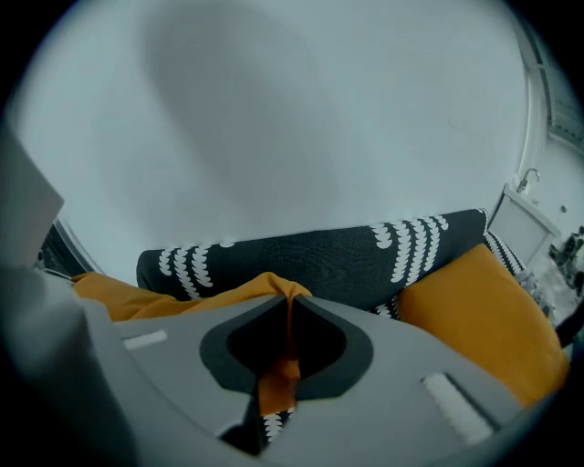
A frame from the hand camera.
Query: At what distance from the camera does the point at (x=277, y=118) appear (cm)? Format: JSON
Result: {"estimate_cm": 19.3}
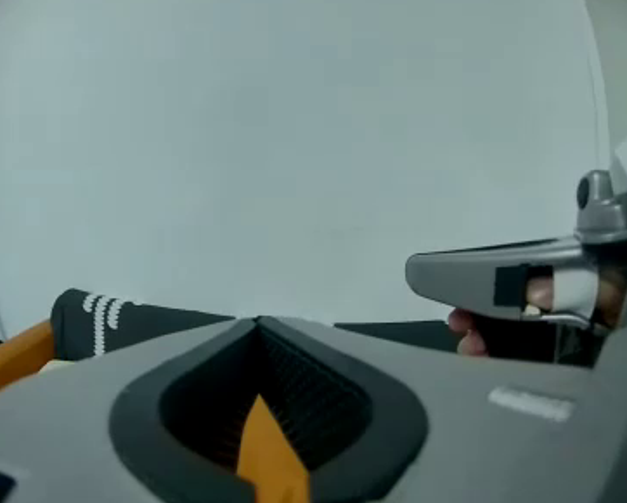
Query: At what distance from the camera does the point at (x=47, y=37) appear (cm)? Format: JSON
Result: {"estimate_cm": 47.5}
